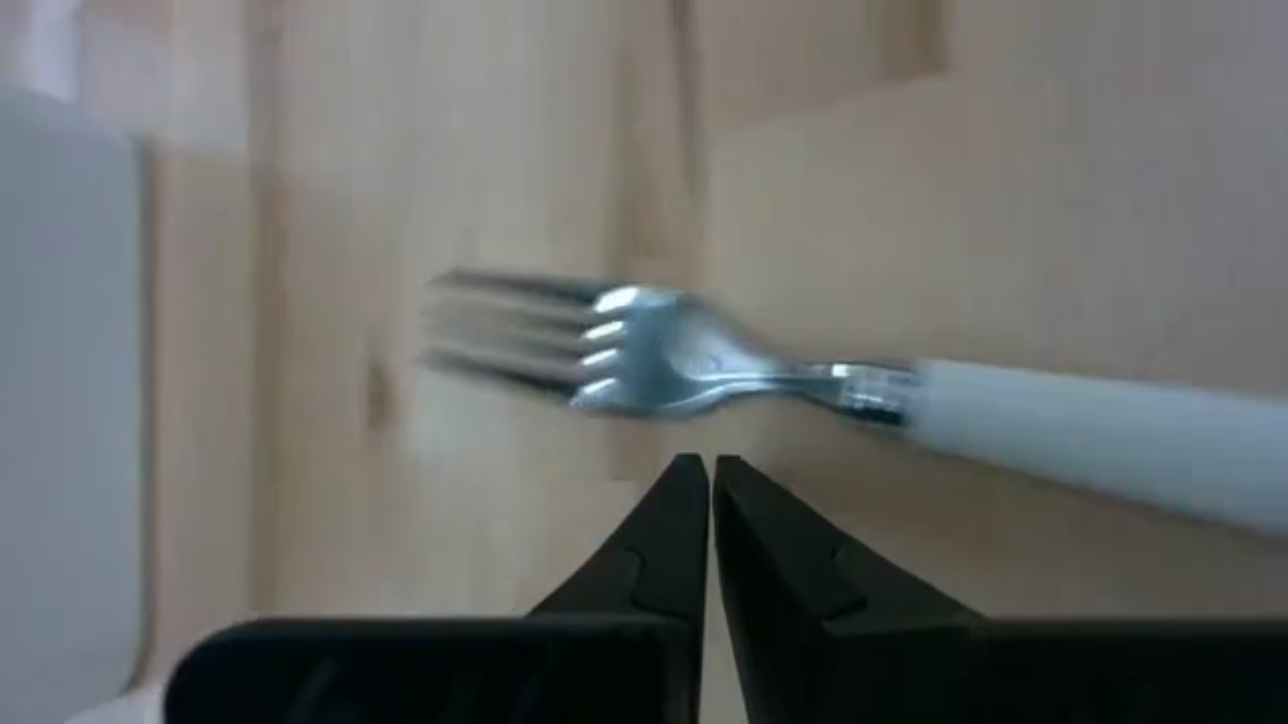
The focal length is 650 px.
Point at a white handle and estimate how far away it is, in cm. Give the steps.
Pixel: (1178, 449)
Edge pixels: (1096, 489), (1116, 382)
Span in the image = √((1116 - 1096)² + (489 - 382)²) = 109 px
Real span ≈ 1.5 cm
Depth = focal length · real span / span in the image = 650 · 1.5 / 109 = 8.9 cm
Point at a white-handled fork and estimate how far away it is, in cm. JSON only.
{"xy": [624, 348], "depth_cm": 12.3}
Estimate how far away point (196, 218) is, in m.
0.192
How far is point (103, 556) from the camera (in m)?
0.174
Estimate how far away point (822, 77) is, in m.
0.113
